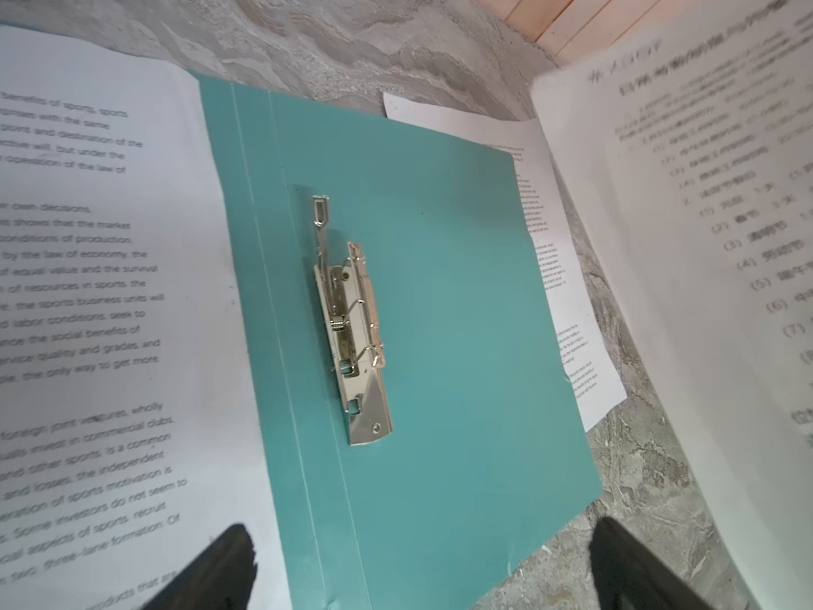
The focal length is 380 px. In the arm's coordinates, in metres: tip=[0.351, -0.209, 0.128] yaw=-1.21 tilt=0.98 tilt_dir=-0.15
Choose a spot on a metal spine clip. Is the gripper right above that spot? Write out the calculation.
Metal spine clip: pixel (343, 283)
Where the gripper would land: (278, 508)
Error right in the picture ~ 0.019 m
Error up in the picture ~ 0.109 m
Picture right, in the arm's axes = (cos(yaw), sin(yaw)) = (cos(-1.21), sin(-1.21)) = (0.353, -0.936)
Picture up, in the arm's axes = (-sin(yaw), cos(yaw)) = (0.936, 0.353)
Move = error right * picture right + error up * picture up = 0.019 * (0.353, -0.936) + 0.109 * (0.936, 0.353) = (0.109, 0.021) m
Goal = tip + move = (0.351, -0.209) + (0.109, 0.021) = (0.460, -0.188) m
Length of the move = sqrt(0.109**2 + 0.021**2) = 0.111 m
Lined up (within 0.02 m)? 0.111 >= 0.02, so no
